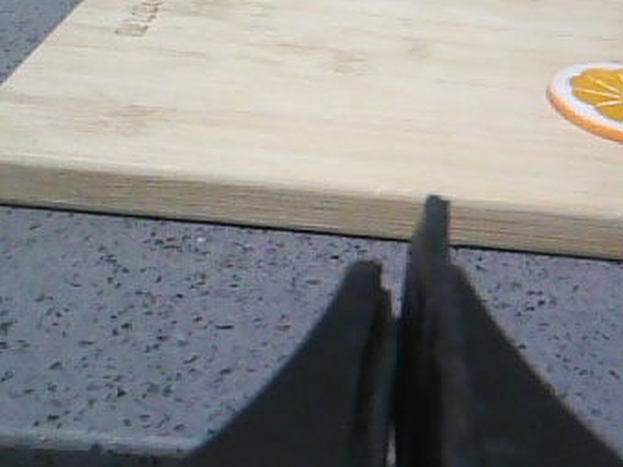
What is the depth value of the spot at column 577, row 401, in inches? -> The camera is separated from the spot at column 577, row 401 by 8.2 inches.
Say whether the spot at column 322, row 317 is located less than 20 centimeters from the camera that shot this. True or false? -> True.
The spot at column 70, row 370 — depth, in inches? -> From where the picture was taken, the spot at column 70, row 370 is about 8.4 inches away.
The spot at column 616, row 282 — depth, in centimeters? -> The spot at column 616, row 282 sits 24.4 centimeters from the camera.
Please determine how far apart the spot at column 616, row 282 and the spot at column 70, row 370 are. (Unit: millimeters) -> Going straight from the spot at column 616, row 282 to the spot at column 70, row 370 covers 141 millimeters.
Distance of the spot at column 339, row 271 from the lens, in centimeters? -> The spot at column 339, row 271 is at a depth of 24.4 centimeters.
